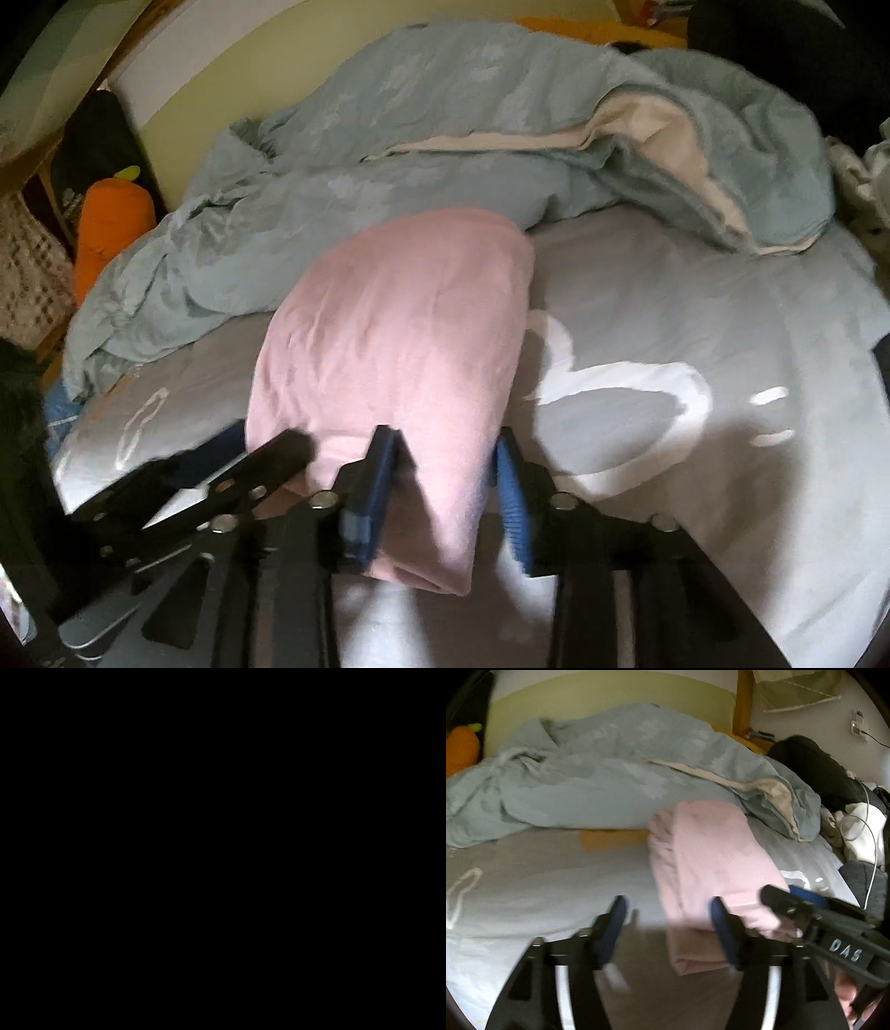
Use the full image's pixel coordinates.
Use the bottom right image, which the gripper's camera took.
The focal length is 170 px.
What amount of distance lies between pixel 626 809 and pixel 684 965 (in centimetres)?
22.8

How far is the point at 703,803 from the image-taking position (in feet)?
0.637

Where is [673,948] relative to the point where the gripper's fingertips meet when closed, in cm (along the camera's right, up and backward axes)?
(0.6, -3.6, 1.4)

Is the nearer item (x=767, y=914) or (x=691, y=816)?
(x=767, y=914)

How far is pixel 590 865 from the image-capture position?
0.657 feet

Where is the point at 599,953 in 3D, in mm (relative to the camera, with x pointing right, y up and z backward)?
(-32, -47, -66)

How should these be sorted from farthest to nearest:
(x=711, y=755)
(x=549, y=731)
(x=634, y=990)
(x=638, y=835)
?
1. (x=549, y=731)
2. (x=711, y=755)
3. (x=638, y=835)
4. (x=634, y=990)

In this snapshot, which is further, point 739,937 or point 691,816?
point 691,816

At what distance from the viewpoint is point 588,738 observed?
1.346 ft

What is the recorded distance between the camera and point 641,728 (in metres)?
0.411

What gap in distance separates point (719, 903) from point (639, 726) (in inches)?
21.40

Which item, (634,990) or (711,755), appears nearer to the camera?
(634,990)

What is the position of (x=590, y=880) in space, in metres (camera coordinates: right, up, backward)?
(-0.087, -0.029, -0.180)

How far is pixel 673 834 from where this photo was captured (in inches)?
5.75

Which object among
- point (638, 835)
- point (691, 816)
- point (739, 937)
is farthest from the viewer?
point (638, 835)

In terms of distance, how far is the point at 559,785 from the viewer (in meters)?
0.228

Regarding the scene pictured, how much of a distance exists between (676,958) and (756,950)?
6.9 cm

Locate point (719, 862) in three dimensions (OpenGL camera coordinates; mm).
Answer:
(43, -6, -134)

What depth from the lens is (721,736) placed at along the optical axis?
38.0 centimetres

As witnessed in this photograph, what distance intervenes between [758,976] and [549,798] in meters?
0.328

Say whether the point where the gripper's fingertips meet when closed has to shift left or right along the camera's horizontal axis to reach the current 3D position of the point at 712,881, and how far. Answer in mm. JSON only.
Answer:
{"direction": "right", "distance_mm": 35}

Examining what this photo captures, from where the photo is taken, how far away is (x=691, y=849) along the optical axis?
0.449 feet

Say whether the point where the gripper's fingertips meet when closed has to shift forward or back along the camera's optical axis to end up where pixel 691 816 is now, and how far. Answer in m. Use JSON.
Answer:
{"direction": "forward", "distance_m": 0.035}

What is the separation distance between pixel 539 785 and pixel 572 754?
0.135m

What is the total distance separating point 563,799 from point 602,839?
0.099 metres

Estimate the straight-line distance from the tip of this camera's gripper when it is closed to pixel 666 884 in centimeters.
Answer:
2.0

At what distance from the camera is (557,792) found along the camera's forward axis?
0.747 ft
